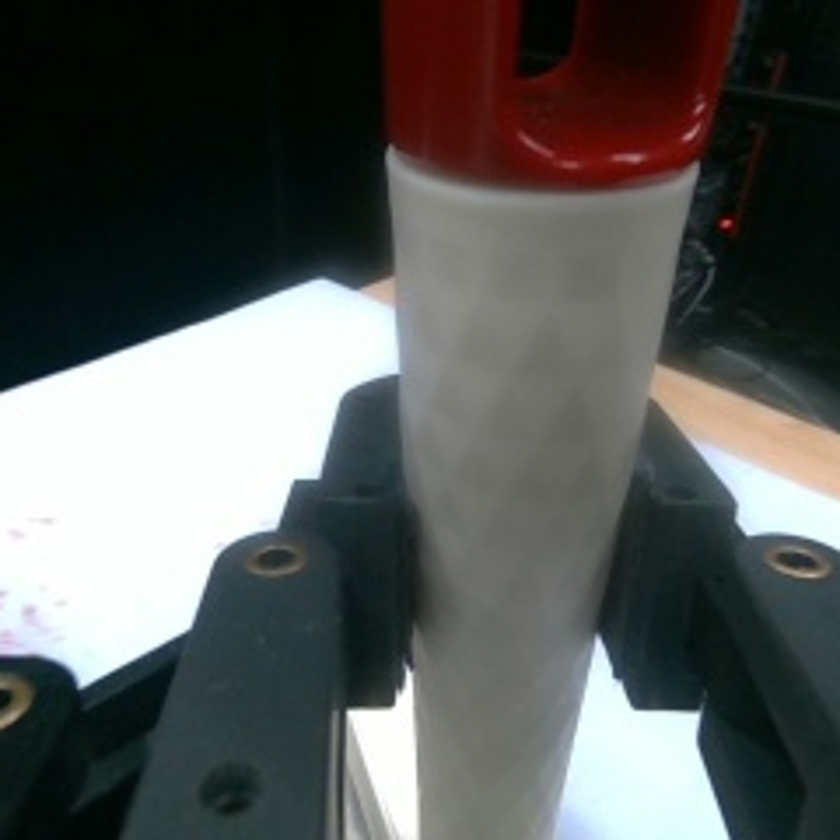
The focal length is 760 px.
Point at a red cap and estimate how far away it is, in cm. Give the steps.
Pixel: (596, 124)
Endpoints: (390, 94), (715, 94)
Size in the image = 715 - 390 = 325 px
Physical size: about 2.5 cm
Depth = focal length * physical size / size in the image = 760 * 2.5 / 325 = 5.8 cm
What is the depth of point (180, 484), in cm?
36.4
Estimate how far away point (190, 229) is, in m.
1.133
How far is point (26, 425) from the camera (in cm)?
39.9
